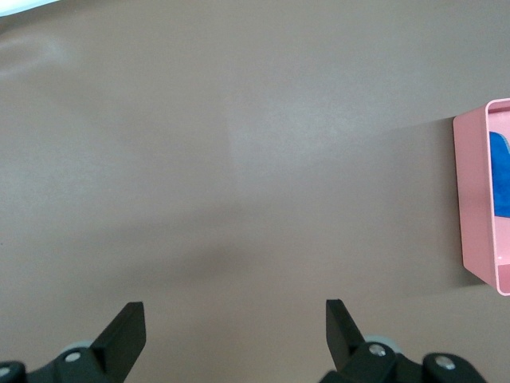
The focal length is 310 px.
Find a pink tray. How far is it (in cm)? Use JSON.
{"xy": [484, 230], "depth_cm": 52.5}
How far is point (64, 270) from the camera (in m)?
0.633
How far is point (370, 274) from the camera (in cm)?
61.2
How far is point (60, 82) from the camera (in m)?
0.599
